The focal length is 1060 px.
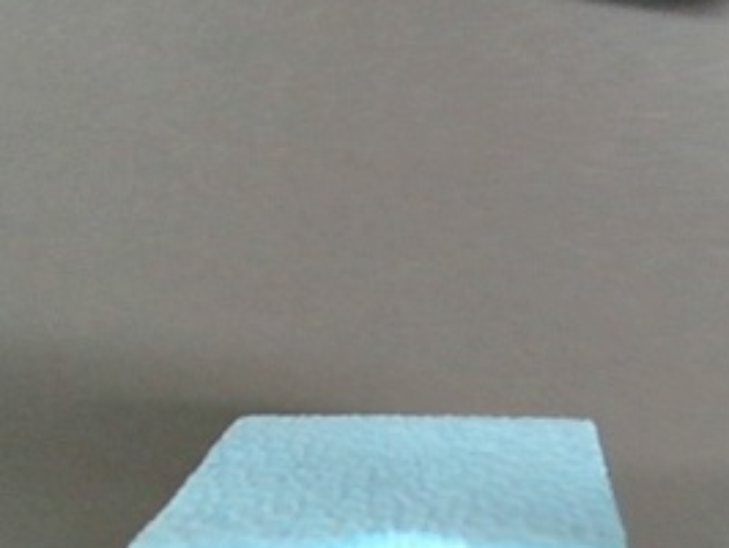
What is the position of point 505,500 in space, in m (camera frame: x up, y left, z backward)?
(-0.030, -0.019, -0.141)

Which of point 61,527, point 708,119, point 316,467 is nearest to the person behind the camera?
point 316,467

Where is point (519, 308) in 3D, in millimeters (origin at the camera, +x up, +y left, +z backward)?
(-9, -43, -288)

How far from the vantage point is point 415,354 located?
0.954 ft

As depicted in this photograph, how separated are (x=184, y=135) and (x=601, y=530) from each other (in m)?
0.192

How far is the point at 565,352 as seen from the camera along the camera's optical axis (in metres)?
0.288

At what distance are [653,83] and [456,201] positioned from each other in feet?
0.202

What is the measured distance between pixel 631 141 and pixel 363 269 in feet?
0.264

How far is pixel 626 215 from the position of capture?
0.932 ft

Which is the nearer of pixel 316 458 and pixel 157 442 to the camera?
pixel 316 458

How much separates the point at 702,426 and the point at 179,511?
187 mm

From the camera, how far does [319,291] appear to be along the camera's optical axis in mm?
292

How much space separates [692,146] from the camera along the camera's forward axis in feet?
0.923

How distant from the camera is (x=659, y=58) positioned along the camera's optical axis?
28.0cm

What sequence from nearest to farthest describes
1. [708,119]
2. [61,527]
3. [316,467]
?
[316,467]
[708,119]
[61,527]

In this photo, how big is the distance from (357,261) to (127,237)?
0.063m

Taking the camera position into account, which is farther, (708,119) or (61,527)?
(61,527)

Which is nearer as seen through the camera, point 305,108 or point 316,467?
point 316,467

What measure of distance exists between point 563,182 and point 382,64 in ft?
0.190

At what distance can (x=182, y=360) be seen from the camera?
0.972ft

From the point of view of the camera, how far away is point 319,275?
291mm

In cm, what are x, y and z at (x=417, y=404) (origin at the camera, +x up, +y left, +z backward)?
(-3.6, -1.5, -29.2)

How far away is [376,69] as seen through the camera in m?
0.286
